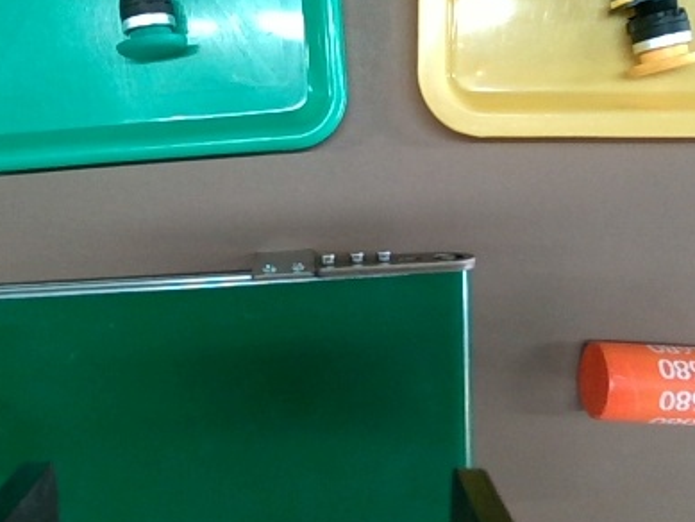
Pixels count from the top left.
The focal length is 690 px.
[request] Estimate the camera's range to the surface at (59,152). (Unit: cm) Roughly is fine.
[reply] 38 centimetres or so.
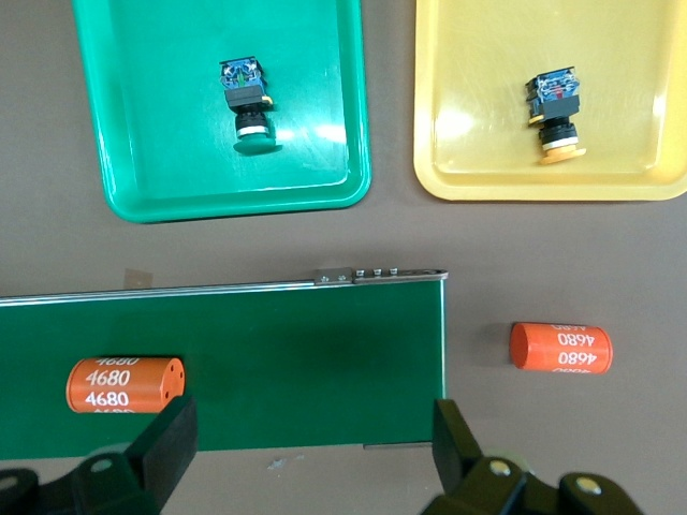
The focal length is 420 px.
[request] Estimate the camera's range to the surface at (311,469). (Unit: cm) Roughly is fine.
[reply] 46 centimetres or so.
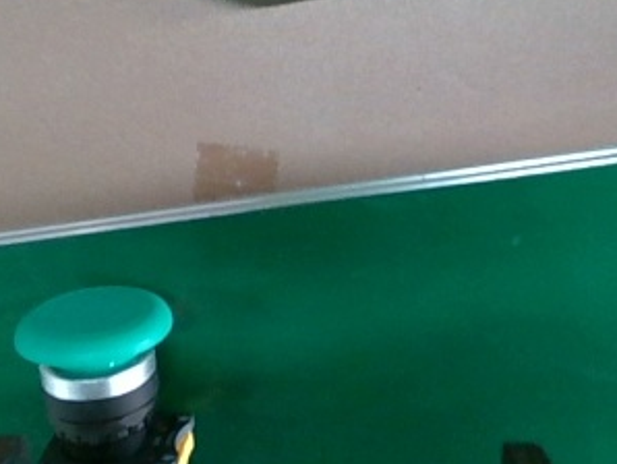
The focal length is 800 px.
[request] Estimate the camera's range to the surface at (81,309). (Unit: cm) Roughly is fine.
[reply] 22 centimetres or so.
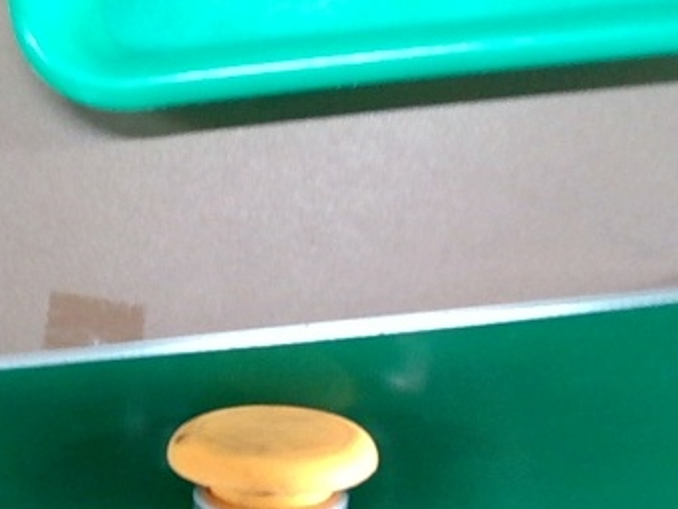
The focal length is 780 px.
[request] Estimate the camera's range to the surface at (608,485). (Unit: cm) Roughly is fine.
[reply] 17 centimetres or so.
